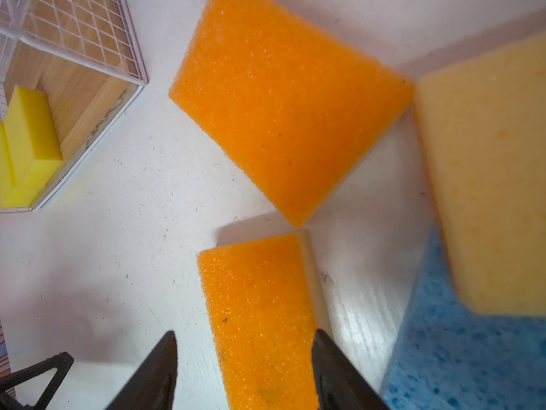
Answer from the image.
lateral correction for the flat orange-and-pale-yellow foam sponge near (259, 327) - right
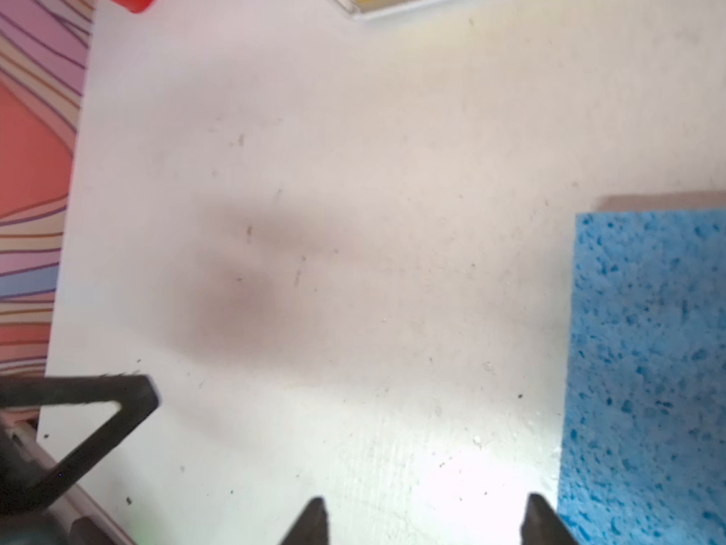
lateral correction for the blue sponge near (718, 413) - right
